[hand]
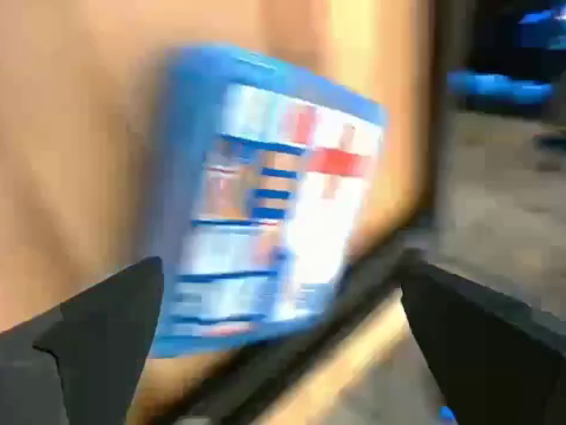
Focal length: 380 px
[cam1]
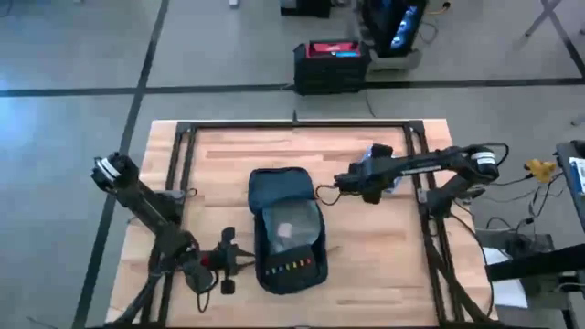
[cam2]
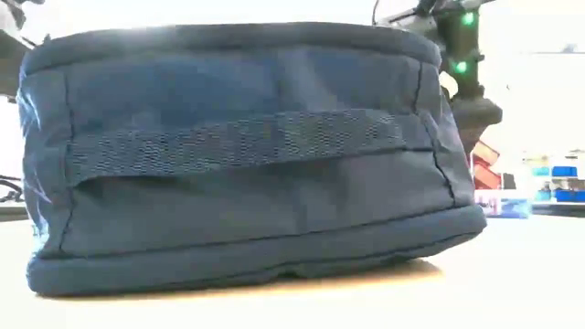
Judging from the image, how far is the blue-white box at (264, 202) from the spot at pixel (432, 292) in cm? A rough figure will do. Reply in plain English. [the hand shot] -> From the blue-white box at (264, 202) to the spot at pixel (432, 292) it is 11cm.
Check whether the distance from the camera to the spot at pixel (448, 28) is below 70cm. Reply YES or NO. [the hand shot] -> YES
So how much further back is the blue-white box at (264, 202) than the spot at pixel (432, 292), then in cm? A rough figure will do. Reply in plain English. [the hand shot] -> The distance from the camera to the blue-white box at (264, 202) minus the distance to the spot at pixel (432, 292) comes out to 10cm.
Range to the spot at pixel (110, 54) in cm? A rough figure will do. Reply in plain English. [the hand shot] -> The z-distance from the camera to the spot at pixel (110, 54) is 17cm.
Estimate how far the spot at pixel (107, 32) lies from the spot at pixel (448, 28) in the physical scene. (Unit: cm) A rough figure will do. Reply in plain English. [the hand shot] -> The spot at pixel (448, 28) and the spot at pixel (107, 32) sit about 23cm from each other.
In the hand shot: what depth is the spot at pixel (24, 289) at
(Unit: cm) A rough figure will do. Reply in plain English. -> The spot at pixel (24, 289) sits 18cm from the camera.
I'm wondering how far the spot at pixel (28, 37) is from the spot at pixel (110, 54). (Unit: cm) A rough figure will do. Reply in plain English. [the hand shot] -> The direct distance between the spot at pixel (110, 54) and the spot at pixel (28, 37) works out to 3cm.
